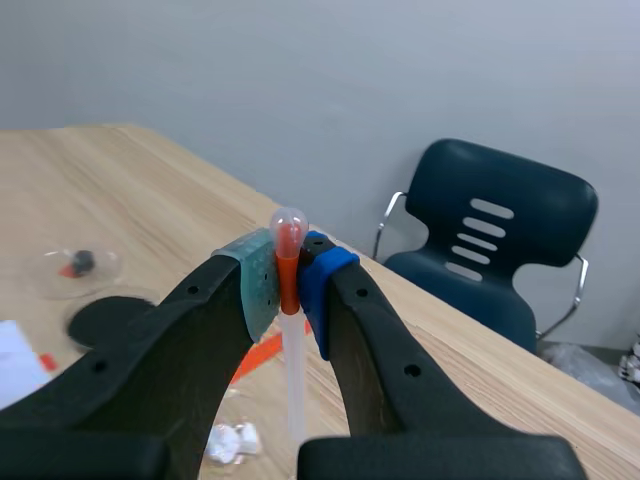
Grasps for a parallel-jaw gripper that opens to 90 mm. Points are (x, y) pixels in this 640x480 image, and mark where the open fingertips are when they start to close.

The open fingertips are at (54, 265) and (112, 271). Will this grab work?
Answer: Yes

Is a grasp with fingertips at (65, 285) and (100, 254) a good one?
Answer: Yes

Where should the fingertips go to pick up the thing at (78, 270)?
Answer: [[61, 271], [105, 266]]

